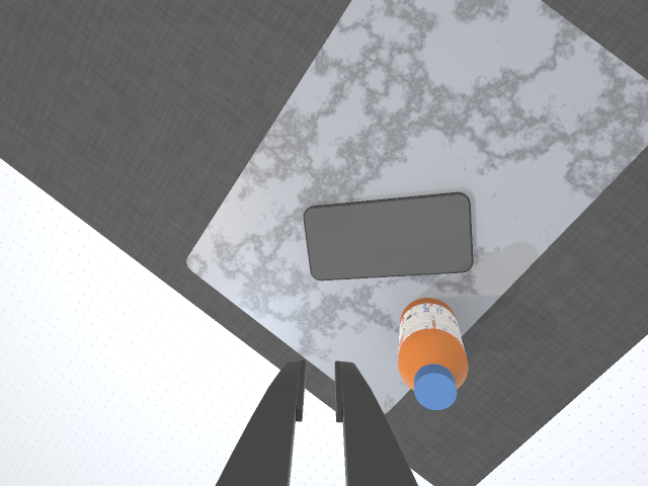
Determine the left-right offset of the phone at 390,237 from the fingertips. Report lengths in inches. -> 2.5 in right.
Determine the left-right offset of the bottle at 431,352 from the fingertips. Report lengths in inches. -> 3.3 in right.
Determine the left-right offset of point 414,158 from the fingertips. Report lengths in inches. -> 3.3 in right.
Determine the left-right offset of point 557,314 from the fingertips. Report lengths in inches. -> 8.6 in right.
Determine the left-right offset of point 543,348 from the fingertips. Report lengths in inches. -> 8.3 in right.
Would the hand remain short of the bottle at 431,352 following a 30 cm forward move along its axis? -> Nope.
